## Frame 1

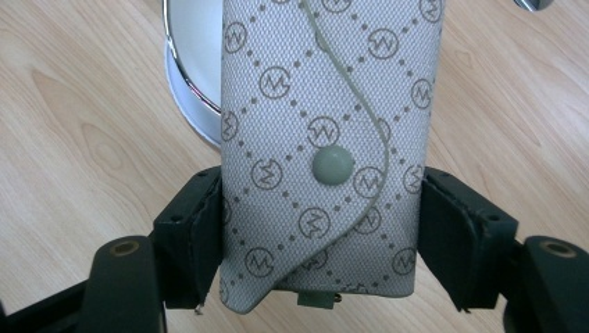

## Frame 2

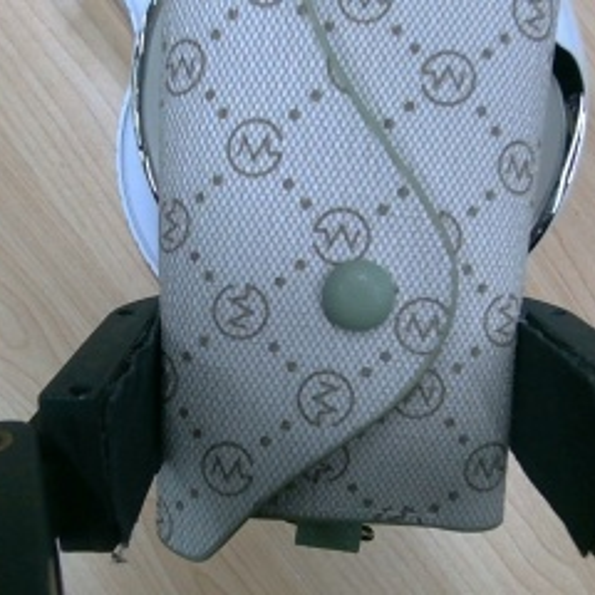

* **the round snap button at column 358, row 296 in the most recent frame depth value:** 77 mm
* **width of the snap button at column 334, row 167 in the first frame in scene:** 11 mm
